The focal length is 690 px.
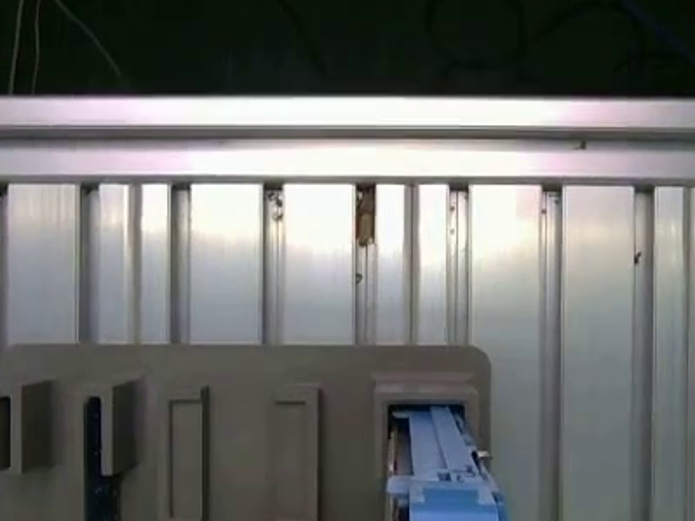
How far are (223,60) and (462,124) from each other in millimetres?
932

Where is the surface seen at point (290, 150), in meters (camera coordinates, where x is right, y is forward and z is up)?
(-0.024, 0.305, 0.047)

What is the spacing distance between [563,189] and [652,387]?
94 millimetres

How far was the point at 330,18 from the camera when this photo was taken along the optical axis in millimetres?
1142

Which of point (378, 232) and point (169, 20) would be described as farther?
point (169, 20)

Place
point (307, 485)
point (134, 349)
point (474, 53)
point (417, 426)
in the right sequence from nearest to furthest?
1. point (417, 426)
2. point (307, 485)
3. point (134, 349)
4. point (474, 53)

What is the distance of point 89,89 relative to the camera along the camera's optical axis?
1176 mm

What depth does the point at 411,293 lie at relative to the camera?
11.72 inches

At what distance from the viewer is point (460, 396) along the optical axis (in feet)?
0.835

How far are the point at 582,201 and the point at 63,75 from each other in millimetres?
1086

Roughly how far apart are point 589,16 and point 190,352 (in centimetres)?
102.4

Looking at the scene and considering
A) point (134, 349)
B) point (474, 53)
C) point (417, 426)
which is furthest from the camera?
point (474, 53)

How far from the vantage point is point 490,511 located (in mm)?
129

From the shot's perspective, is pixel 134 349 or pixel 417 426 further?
pixel 134 349

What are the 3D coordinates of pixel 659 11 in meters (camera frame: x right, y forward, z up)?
(0.501, 1.097, 0.400)

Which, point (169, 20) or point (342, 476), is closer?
point (342, 476)

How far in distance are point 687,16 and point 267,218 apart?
1046 millimetres

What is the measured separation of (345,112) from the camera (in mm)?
302

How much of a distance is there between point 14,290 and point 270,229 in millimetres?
114

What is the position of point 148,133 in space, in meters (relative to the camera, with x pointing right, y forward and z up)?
(-0.085, 0.310, 0.054)

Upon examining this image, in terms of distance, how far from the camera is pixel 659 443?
0.283m

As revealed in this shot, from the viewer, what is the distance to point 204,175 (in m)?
0.306

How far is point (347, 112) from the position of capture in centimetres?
30.2
